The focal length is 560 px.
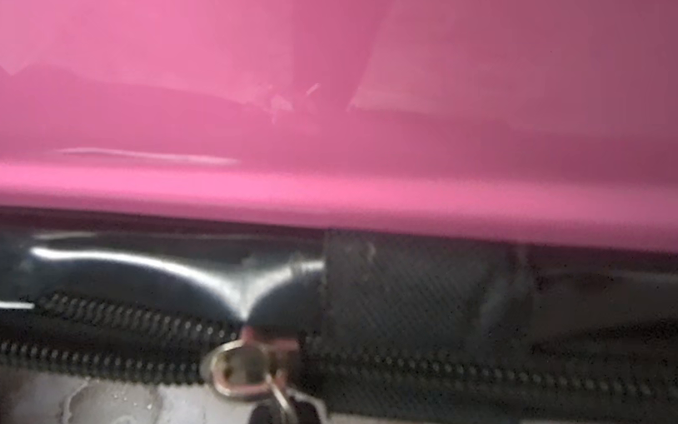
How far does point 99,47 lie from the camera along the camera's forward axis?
71 millimetres

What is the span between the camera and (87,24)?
0.068m

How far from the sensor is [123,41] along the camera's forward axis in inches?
2.74

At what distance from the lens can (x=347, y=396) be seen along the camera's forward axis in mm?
103

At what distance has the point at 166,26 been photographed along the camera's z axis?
0.221 feet
